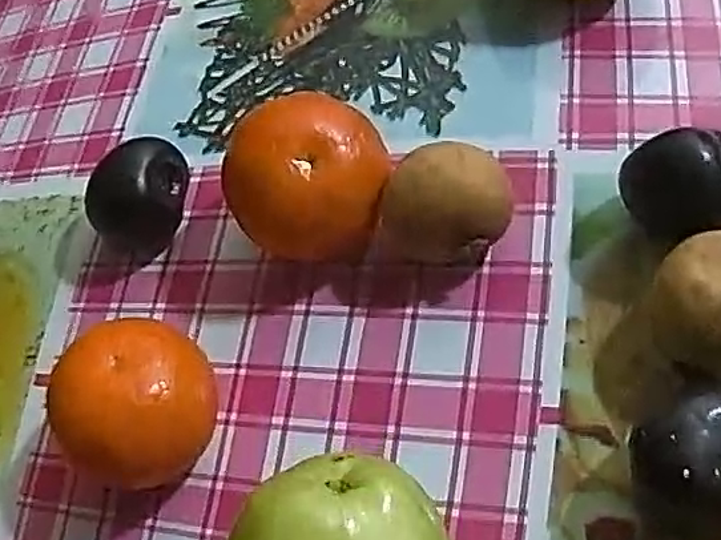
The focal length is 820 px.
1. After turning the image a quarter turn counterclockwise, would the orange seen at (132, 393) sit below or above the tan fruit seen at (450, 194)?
below
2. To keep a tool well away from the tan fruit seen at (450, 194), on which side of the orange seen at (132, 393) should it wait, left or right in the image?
left
